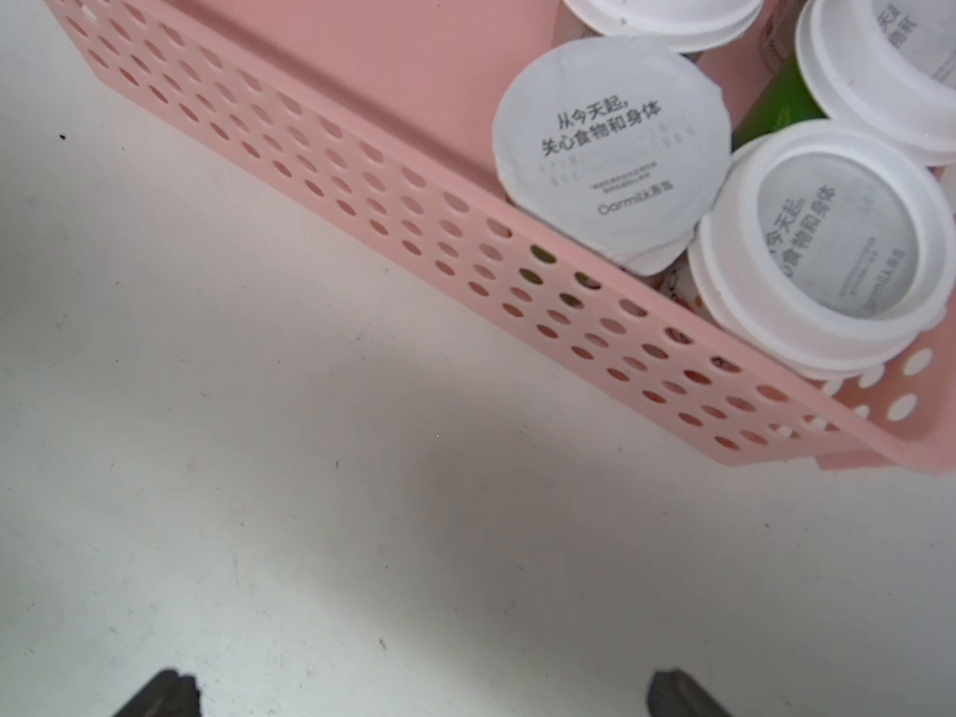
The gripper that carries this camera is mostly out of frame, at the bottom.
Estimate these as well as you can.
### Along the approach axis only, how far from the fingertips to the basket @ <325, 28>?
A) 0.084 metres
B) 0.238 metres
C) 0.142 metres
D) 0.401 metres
B

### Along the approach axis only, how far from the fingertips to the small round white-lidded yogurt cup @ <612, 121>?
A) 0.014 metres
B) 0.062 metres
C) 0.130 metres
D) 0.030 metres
C

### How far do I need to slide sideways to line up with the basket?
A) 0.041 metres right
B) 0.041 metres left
B

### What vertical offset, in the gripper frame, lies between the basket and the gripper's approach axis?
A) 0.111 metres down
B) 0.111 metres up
B

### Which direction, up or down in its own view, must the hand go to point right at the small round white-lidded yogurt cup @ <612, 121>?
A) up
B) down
A

